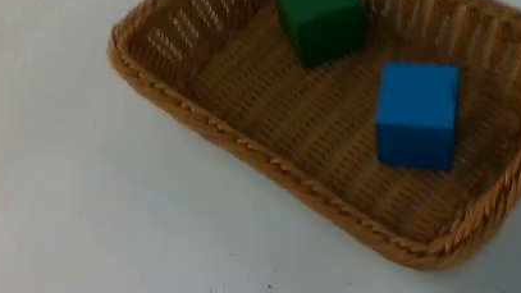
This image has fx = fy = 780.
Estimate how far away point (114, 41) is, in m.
0.54
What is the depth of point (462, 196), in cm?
51.2
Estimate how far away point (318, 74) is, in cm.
57.8
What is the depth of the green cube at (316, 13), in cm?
55.6
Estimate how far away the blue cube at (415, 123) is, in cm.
52.0
